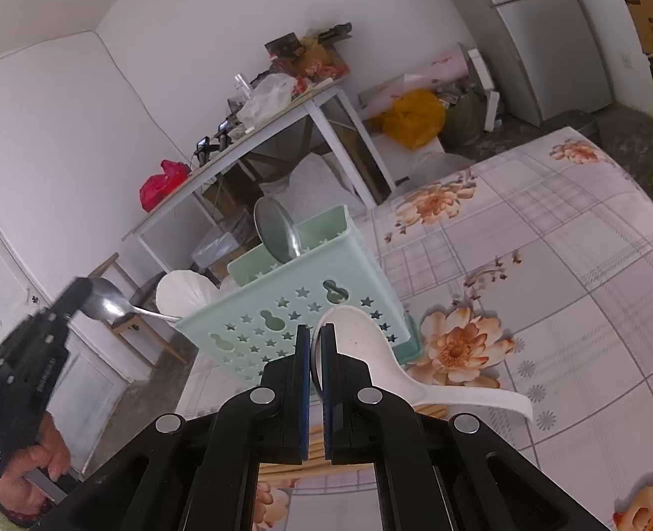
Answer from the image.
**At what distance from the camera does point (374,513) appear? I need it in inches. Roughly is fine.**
7 in.

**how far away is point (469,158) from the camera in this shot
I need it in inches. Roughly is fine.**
62 in.

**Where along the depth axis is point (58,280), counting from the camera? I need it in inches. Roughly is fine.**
55 in.

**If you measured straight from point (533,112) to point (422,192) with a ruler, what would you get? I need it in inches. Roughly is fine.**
60 in.

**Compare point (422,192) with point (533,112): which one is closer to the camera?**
Point (422,192).

